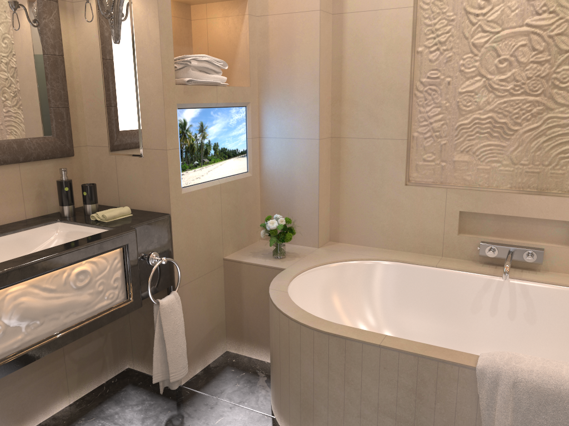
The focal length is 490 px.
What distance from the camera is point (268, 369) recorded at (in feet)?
8.23

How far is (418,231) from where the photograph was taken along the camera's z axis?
2.60 metres

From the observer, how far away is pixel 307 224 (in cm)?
274

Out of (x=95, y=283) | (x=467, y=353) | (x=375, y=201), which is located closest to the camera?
(x=467, y=353)

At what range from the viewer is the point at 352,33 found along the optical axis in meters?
2.55

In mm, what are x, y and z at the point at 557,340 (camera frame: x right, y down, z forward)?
(1193, 557, 2152)

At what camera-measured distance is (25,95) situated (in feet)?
6.67

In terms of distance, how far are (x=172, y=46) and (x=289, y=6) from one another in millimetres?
754

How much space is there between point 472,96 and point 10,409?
2.44m

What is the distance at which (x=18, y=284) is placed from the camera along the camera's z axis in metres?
1.55

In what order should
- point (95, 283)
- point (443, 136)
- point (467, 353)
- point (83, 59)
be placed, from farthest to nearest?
point (443, 136) → point (83, 59) → point (95, 283) → point (467, 353)

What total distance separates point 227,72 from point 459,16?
1.20 meters

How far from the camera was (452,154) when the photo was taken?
97.0 inches

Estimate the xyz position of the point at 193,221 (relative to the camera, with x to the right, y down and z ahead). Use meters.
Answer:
(-0.43, 0.04, 2.33)

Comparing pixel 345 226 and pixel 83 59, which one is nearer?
pixel 83 59

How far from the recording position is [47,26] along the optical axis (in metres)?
2.07

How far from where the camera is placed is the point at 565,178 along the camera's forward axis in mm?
2250

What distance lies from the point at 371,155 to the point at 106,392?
1.77 metres

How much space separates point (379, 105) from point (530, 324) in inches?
50.1

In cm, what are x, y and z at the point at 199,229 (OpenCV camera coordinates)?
(-41, 8, 238)

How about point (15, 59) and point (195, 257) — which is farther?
point (195, 257)

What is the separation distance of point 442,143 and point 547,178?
501mm
